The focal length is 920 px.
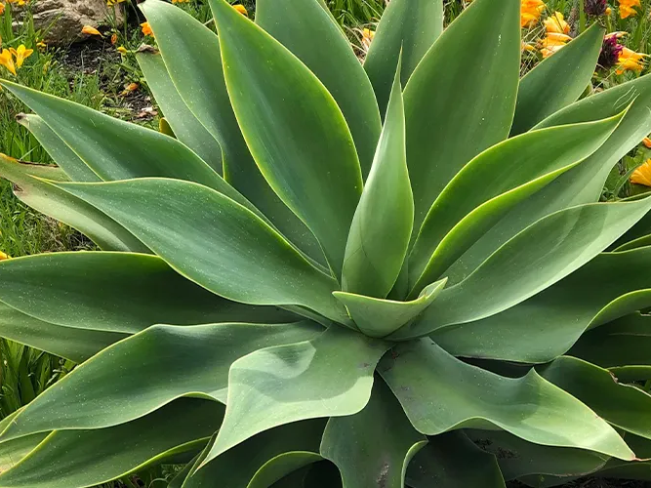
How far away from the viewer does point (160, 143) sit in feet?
6.35

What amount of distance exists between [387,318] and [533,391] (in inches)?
11.4

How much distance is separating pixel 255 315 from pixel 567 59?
896mm

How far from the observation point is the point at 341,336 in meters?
1.78

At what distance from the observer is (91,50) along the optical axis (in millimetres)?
4519

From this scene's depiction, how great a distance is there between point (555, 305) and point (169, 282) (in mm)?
763

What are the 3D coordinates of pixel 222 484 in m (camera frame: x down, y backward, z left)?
(0.44, -1.70, 0.19)

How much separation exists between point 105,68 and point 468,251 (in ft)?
9.04

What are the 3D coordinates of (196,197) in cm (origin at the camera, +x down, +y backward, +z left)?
(-9, -175, 24)

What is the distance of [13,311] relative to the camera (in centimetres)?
190

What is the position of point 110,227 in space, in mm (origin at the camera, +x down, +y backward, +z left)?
(-34, -1975, 445)

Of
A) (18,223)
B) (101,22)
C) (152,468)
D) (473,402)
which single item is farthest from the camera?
(101,22)

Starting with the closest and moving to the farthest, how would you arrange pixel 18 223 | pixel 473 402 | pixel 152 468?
pixel 473 402, pixel 152 468, pixel 18 223

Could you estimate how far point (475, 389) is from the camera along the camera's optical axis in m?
1.65

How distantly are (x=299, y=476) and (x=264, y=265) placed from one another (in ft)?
1.35

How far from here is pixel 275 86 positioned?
1857 millimetres

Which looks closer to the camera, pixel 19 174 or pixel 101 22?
pixel 19 174

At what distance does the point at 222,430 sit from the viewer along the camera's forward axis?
1355 mm

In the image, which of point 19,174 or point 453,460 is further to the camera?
point 19,174

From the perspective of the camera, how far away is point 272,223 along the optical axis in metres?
2.04

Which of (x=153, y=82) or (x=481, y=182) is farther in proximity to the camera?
(x=153, y=82)

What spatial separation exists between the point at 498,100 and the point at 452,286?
0.44m

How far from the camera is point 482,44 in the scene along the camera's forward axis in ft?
6.38
